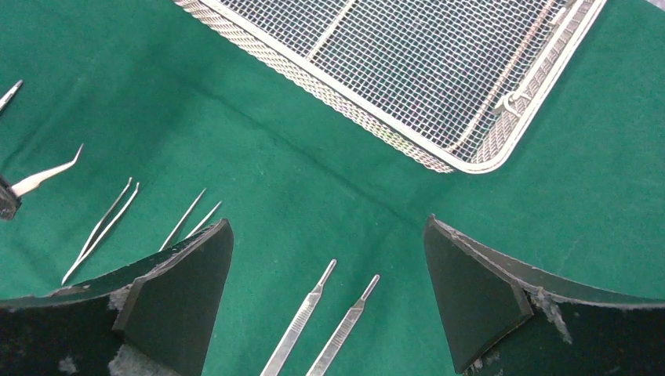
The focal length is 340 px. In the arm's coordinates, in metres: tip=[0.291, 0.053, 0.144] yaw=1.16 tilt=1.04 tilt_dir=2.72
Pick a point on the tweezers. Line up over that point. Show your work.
Tweezers: at (96, 236)
Spot straight below the gripper: (326, 234)
Error right in the picture ≈ -0.191 m
Error up in the picture ≈ -0.002 m
Picture right, in the arm's axes = (cos(yaw), sin(yaw)) = (cos(1.16), sin(1.16)) = (0.399, 0.917)
Picture up, in the arm's axes = (-sin(yaw), cos(yaw)) = (-0.917, 0.399)
Move = error right * picture right + error up * picture up = -0.191 * (0.399, 0.917) + (-0.002) * (-0.917, 0.399) = (-0.074, -0.176) m
New position = tip + move = (0.291, 0.053) + (-0.074, -0.176) = (0.217, -0.123) m
Distance to move = sqrt((-0.074)^2 + (-0.176)^2) = 0.191 m
Lined up before the move (within 0.02 m)? 0.191 >= 0.02, so no
